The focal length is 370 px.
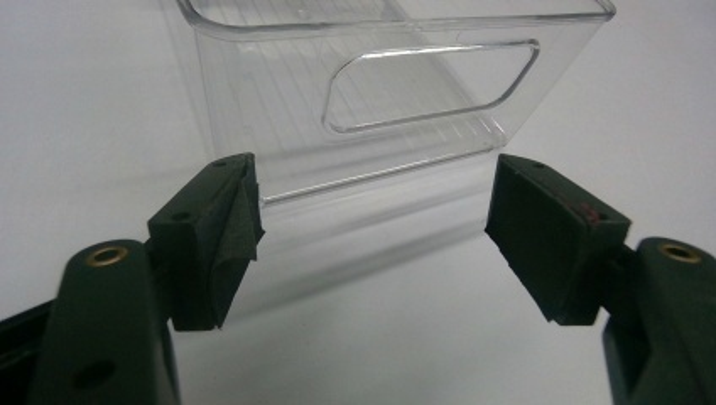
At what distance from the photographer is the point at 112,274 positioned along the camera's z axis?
66 millimetres

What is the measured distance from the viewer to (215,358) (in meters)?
0.119

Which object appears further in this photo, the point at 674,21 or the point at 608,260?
the point at 674,21

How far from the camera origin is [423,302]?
0.479ft

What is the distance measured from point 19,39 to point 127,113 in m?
0.069

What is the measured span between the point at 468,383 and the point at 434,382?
0.013 meters

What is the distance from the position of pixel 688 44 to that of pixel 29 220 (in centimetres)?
51.6

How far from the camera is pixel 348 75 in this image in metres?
0.211

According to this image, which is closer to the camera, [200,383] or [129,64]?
[200,383]

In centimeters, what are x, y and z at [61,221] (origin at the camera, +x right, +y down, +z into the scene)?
(-10.8, 0.7, 13.2)

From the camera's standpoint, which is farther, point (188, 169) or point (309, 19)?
point (309, 19)

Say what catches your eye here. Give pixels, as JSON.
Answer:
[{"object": "clear plastic bin", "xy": [397, 93]}]

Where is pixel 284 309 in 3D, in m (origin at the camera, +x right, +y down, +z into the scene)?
(-0.027, 0.039, 0.133)

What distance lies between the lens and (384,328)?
0.450 ft

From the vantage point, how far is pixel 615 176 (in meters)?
0.216

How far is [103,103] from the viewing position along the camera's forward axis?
164 millimetres

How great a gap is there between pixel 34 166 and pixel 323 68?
0.406 ft

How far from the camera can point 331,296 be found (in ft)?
0.457
